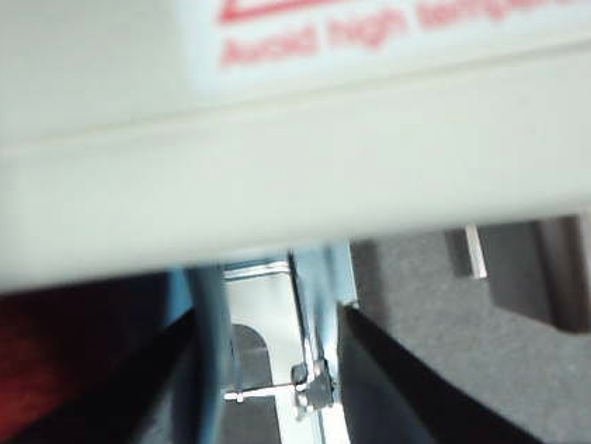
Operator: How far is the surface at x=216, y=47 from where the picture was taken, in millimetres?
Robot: 55 millimetres.
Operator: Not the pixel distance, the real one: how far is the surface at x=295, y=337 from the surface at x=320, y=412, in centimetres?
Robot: 3.5 centimetres.
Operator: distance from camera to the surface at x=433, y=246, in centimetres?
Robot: 25.8 centimetres.
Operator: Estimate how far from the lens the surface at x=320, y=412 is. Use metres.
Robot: 0.259 metres.
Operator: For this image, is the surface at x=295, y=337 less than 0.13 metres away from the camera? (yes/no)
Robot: No.
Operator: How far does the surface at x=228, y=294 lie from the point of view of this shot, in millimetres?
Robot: 255 millimetres.
